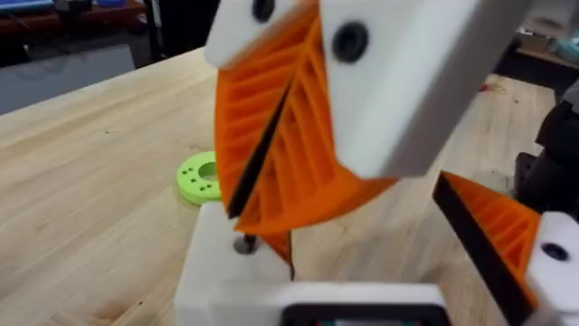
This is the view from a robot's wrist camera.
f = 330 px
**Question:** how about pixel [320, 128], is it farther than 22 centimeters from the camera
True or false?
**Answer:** False

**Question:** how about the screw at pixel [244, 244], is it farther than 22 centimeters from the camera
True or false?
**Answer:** False

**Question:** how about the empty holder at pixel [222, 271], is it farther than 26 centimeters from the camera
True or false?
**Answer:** False

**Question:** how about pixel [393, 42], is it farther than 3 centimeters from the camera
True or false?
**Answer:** True

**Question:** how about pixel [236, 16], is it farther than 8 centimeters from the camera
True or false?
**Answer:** True

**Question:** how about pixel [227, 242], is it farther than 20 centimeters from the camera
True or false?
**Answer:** False

